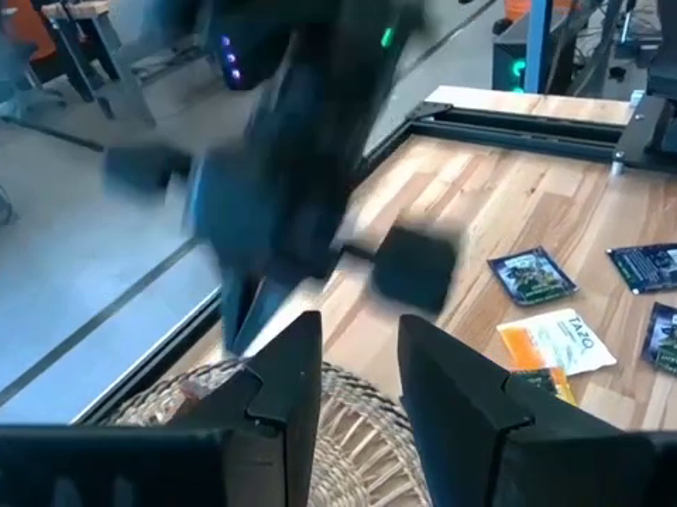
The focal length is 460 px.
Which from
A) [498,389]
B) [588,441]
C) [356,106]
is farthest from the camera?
[356,106]

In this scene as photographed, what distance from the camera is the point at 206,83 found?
3.685 m

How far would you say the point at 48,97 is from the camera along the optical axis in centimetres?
411.3

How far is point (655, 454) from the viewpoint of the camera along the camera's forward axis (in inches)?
1.45

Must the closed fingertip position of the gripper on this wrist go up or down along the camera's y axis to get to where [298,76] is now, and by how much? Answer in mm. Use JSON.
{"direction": "up", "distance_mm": 96}

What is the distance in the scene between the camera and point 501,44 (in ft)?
6.539

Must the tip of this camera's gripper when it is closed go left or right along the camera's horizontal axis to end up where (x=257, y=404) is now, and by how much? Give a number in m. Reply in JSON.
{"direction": "left", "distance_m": 0.018}

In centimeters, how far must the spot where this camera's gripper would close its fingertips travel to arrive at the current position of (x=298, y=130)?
11.9

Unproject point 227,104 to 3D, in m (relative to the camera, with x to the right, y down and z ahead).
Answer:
(-0.794, -1.061, 3.242)

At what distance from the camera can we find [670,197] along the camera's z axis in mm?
554

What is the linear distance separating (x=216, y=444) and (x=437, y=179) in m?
0.662

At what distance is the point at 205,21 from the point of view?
0.169 meters

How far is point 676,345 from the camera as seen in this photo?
405 mm

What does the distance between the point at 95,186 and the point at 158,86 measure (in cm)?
142.8

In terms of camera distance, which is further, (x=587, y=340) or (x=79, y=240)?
(x=79, y=240)

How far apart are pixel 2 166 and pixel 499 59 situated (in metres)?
3.365

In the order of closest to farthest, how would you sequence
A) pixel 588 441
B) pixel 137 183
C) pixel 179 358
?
pixel 588 441 < pixel 137 183 < pixel 179 358

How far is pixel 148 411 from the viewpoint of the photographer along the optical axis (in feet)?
1.438

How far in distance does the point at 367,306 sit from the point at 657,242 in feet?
1.061

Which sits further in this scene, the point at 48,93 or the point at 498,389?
the point at 48,93

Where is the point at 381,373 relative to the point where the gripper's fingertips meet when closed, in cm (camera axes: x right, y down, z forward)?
(3.3, 9.5, 32.7)

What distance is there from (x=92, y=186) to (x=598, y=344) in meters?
2.940

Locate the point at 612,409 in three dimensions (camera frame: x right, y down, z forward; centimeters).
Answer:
(22.3, 12.7, 37.4)

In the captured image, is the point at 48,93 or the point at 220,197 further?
the point at 48,93

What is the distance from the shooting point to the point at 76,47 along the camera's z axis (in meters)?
3.221

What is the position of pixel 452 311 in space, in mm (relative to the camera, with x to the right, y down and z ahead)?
(117, 61, 479)

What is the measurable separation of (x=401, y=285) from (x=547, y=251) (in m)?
0.369
